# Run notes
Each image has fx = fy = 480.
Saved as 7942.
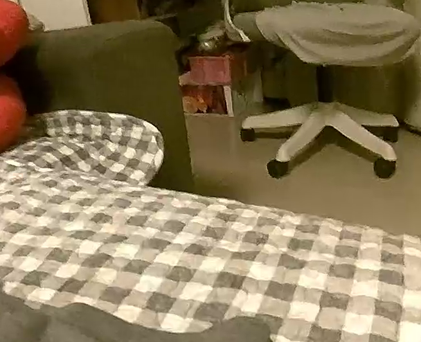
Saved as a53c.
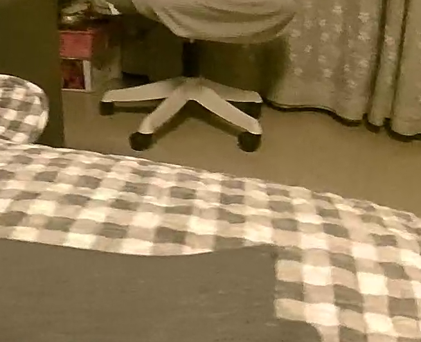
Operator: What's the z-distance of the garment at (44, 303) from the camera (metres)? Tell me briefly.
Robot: Around 0.189 meters.
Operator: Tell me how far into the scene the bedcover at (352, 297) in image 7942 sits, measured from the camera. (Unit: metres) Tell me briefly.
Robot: Roughly 0.276 meters.
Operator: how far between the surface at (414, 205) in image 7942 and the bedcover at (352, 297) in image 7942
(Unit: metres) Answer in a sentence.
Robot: The distance is about 1.041 meters.
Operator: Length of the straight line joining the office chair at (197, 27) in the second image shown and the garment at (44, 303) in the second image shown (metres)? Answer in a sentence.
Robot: It comes to 1.100 meters.
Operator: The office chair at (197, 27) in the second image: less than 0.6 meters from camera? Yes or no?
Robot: No.
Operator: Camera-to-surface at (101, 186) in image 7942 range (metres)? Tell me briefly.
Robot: Somewhere near 0.486 meters.
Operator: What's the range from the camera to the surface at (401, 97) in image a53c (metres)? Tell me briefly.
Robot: Looks like 1.626 meters.
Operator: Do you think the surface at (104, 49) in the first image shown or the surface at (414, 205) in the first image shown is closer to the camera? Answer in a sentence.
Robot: That would be the surface at (104, 49) in the first image shown.
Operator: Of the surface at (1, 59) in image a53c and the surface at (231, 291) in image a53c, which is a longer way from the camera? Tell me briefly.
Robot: Probably the surface at (1, 59) in image a53c.
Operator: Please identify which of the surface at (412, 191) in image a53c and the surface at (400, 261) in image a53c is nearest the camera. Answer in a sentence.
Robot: The surface at (400, 261) in image a53c is closer to the camera.
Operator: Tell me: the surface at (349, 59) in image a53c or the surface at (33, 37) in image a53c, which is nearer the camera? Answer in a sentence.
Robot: The surface at (33, 37) in image a53c is nearer.
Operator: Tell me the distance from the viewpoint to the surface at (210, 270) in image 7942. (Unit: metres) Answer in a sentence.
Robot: It's about 0.315 meters away.
